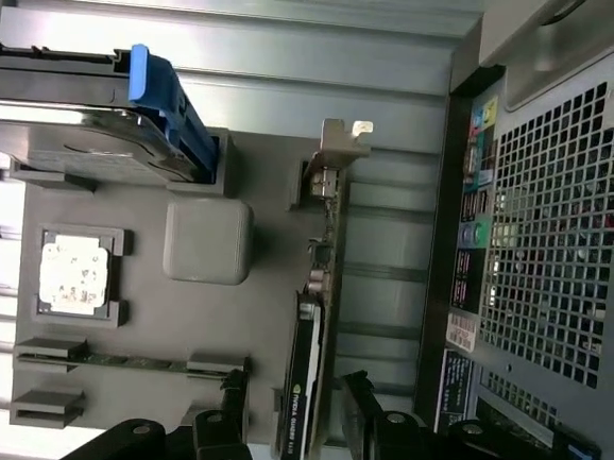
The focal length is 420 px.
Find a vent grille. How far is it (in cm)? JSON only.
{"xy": [548, 259], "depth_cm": 17.6}
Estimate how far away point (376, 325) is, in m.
0.288
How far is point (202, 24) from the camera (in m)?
0.286
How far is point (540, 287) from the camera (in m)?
0.178
